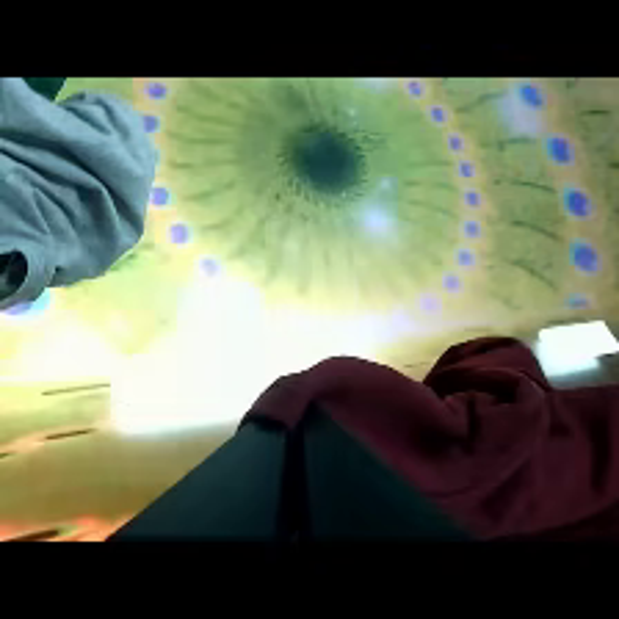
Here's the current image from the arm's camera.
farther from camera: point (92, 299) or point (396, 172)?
point (396, 172)
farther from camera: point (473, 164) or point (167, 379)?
point (473, 164)
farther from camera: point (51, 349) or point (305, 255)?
point (305, 255)
